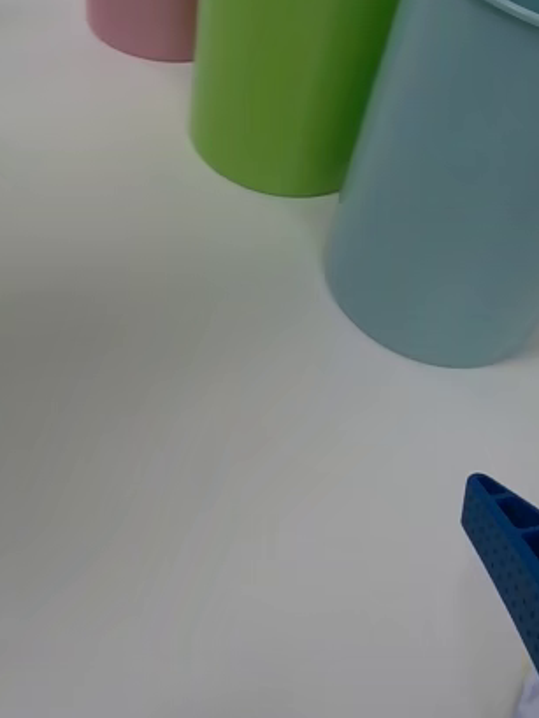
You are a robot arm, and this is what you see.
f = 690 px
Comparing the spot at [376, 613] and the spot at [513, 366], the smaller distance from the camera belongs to the spot at [376, 613].
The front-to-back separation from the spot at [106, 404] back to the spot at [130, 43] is 19.3 centimetres.
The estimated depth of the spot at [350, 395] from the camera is 41.9 centimetres.
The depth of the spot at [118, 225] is 46.5 centimetres.
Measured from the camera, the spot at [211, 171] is 51.5 centimetres away.
